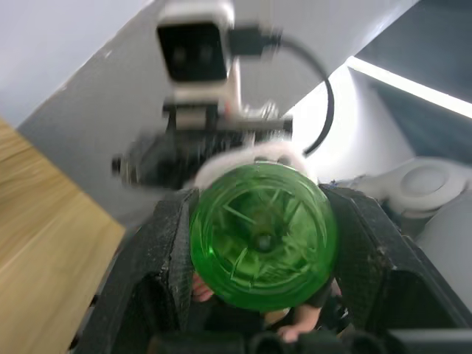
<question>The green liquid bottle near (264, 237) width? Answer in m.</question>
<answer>Around 0.041 m across.</answer>
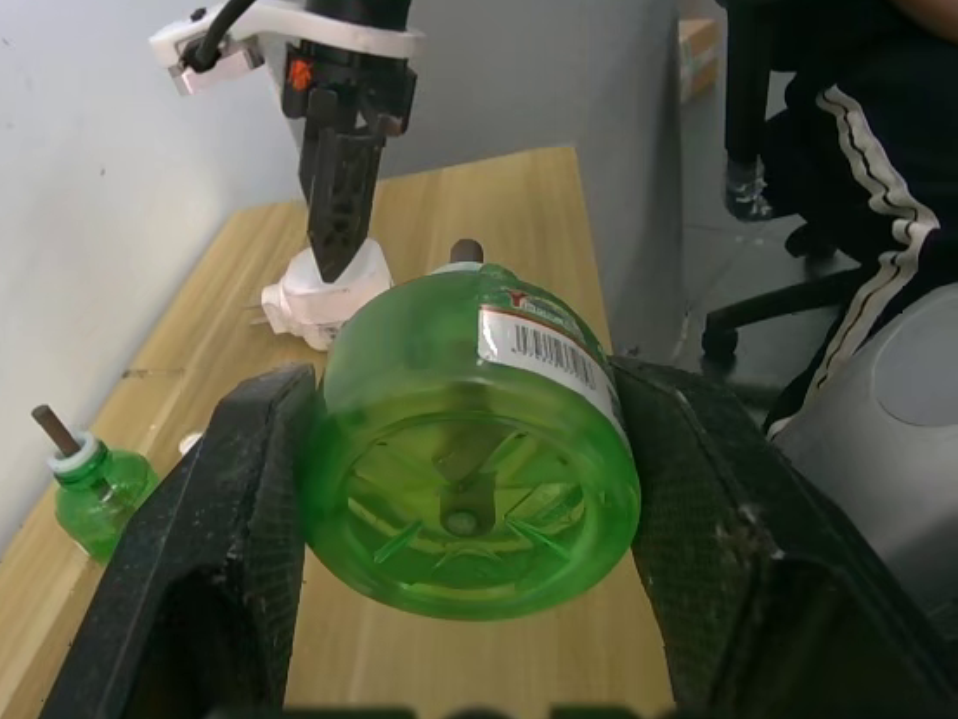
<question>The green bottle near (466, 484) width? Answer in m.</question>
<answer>Around 0.041 m across.</answer>
